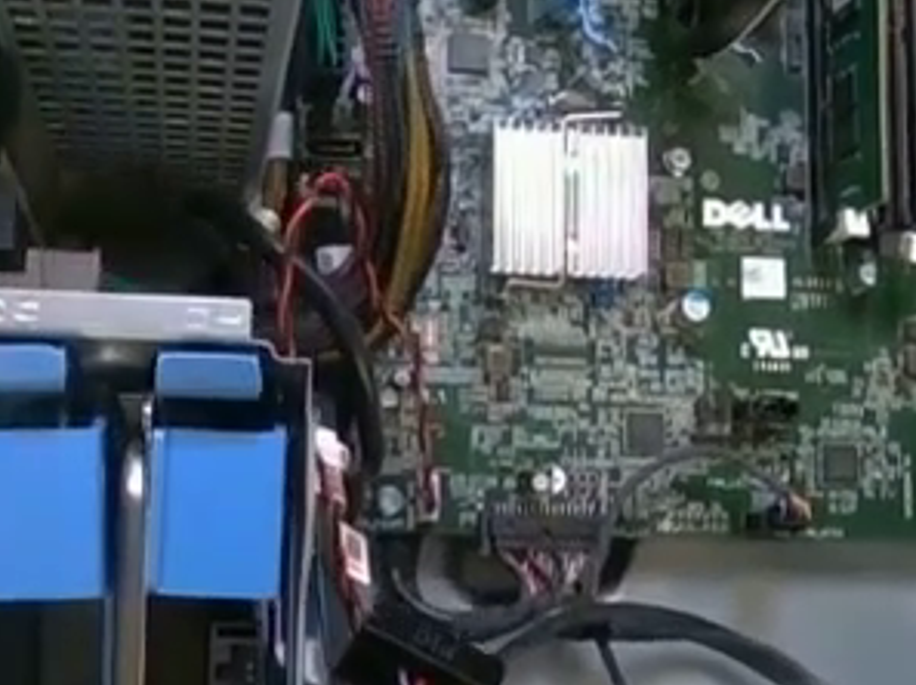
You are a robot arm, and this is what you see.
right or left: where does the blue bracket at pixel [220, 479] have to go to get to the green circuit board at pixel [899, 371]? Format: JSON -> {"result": "right"}
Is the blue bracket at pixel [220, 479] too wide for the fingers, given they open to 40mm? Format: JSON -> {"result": false}
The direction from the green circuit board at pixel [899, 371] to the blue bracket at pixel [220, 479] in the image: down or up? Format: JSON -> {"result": "down"}
